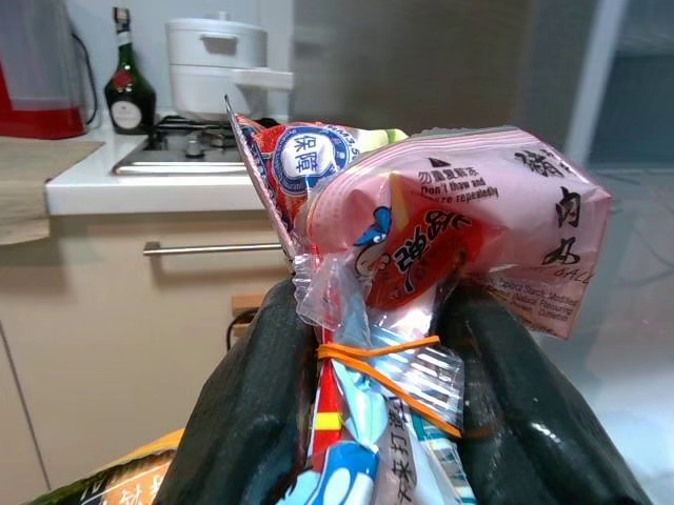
Estimate the camera's range to the crinkly pink-and-red plastic snack packet at (442, 230). Report lengths in cm.
7.3 cm
distance from camera to the surface at (114, 286) (cm)?
56.3 cm
What's the depth to the surface at (511, 159) (cm)?
7.7 cm
Give an estimate of the distance between the crinkly pink-and-red plastic snack packet at (442, 230) and the surface at (309, 318). Report lengths in cm.
2.7 cm
Is the camera more than 20 cm away from the surface at (562, 291)? (yes/no)
no
Can you tell if the surface at (309, 318) is closer to the camera than the surface at (177, 20)? (yes/no)
yes
